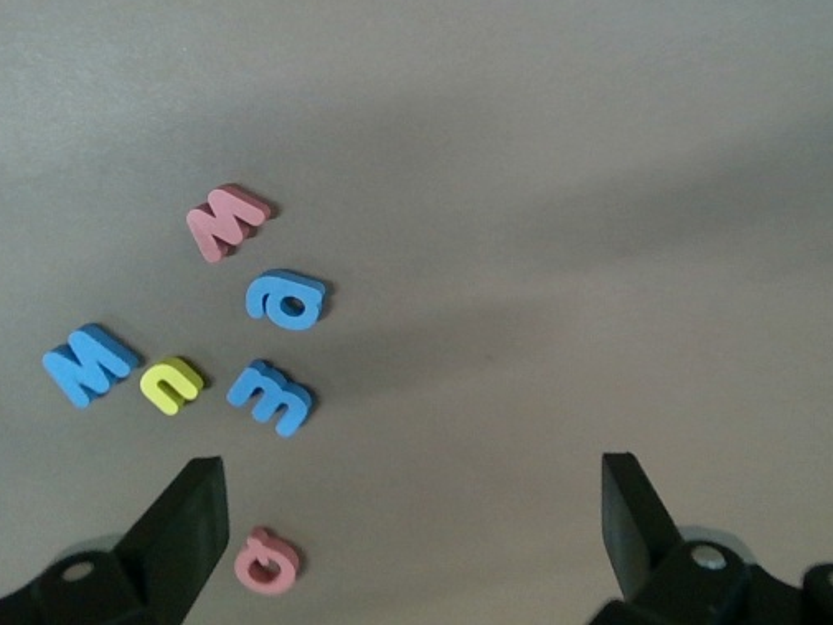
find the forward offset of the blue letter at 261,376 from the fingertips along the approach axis I'd say 13.2 cm.
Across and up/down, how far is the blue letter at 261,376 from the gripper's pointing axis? Go 7.9 cm left and 2.3 cm down.
